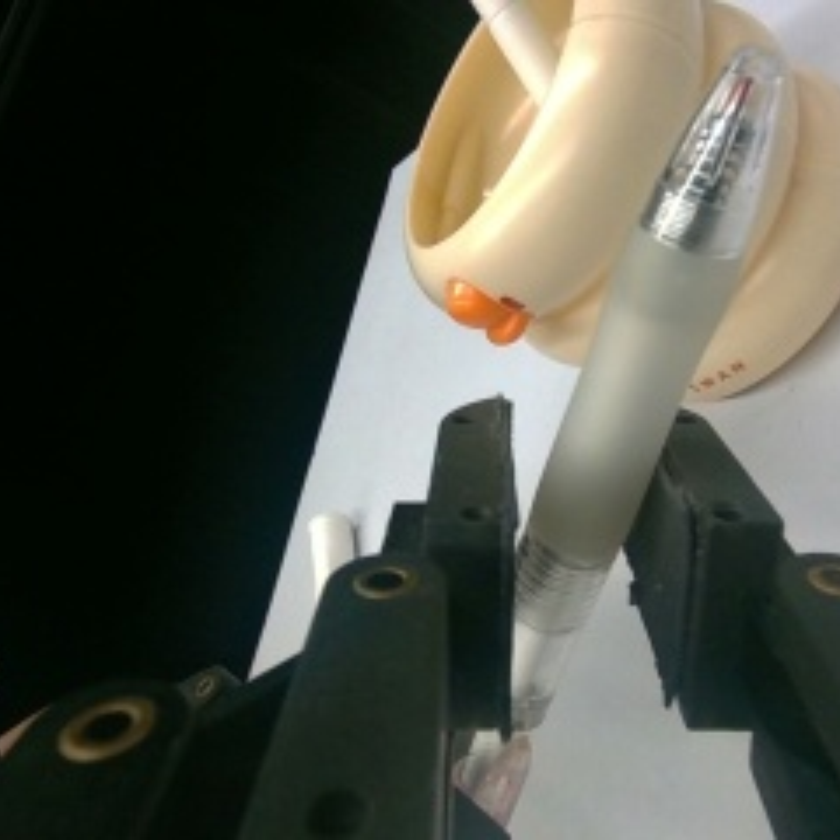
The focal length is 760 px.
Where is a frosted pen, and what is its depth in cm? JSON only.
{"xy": [677, 271], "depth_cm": 7.3}
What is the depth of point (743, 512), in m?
0.076
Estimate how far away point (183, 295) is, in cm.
118.9
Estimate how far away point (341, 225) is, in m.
1.315
